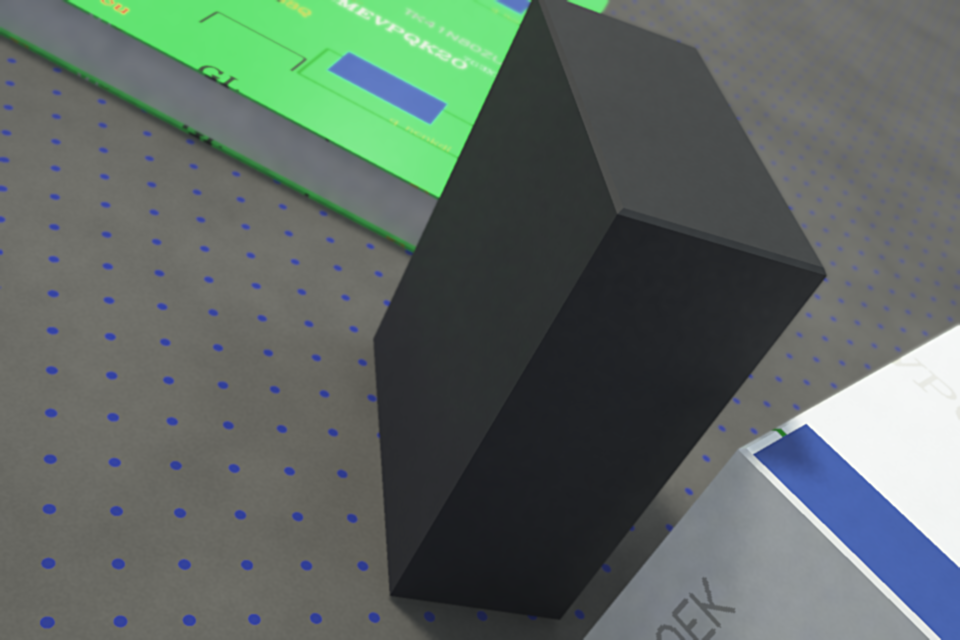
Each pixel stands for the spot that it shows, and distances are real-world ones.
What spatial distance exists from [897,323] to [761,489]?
250mm

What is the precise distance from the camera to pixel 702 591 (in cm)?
18.7

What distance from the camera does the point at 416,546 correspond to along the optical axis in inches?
7.94

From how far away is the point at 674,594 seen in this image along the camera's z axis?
0.191 meters

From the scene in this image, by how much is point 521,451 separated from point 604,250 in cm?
4.5

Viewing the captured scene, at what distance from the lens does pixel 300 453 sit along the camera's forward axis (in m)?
0.229

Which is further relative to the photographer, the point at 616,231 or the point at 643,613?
the point at 643,613

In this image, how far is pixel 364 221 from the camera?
30.3cm

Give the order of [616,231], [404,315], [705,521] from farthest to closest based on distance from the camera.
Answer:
[404,315], [705,521], [616,231]

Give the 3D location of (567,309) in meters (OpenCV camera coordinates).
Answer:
(0.014, -0.002, 0.165)

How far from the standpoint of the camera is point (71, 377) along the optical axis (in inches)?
8.64

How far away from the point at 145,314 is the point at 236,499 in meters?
0.054

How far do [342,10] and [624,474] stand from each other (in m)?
0.222

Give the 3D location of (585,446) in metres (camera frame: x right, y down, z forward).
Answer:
(0.019, 0.022, 0.187)

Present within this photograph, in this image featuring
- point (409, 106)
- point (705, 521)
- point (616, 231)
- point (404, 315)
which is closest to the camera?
point (616, 231)

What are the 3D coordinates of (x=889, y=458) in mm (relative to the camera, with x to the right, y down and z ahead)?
(74, 25, 191)

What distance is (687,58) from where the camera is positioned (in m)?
0.215

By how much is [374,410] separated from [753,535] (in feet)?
0.333

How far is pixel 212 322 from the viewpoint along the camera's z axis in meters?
0.249

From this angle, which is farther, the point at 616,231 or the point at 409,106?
the point at 409,106

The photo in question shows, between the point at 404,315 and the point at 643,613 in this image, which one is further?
the point at 404,315

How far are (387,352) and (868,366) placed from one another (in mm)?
191

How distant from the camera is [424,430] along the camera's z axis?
213 mm
